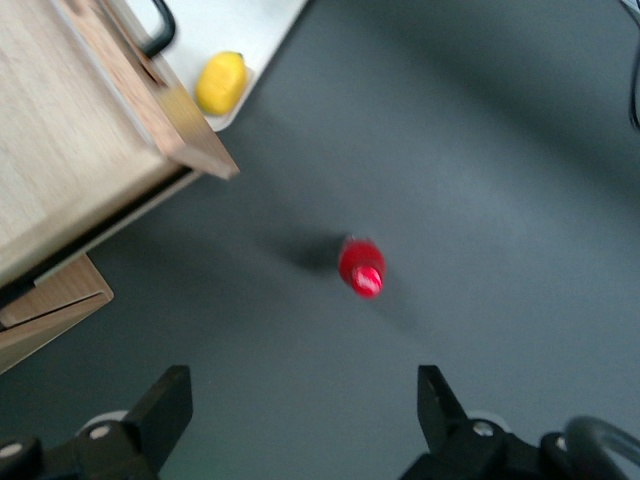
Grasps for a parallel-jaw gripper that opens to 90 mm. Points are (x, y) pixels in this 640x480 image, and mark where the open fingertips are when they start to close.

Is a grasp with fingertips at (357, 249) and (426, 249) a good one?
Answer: No

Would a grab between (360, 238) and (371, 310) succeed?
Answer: Yes

